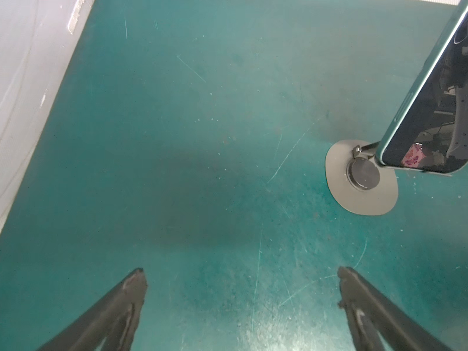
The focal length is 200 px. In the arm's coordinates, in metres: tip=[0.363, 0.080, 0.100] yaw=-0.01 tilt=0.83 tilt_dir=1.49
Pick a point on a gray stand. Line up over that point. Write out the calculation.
Gray stand: pixel (361, 183)
Spot straight below the gripper: (232, 268)
Offset right in the picture ≈ 0.138 m
Offset up in the picture ≈ 0.076 m
Picture right, in the arm's axes = (cos(yaw), sin(yaw)) = (cos(-0.01), sin(-0.01)) = (1.000, -0.010)
Picture up, in the arm's axes = (-sin(yaw), cos(yaw)) = (0.010, 1.000)
Move = offset right × picture right + offset up × picture up = 0.138 × (1.000, -0.010) + 0.076 × (0.010, 1.000) = (0.139, 0.075) m
Target = tip + move = (0.363, 0.080) + (0.139, 0.075) = (0.502, 0.155) m
Length of the move = √(0.139² + 0.075²) = 0.158 m
Lined up before moving (within 0.02 m)? 0.158 ≥ 0.02, so no
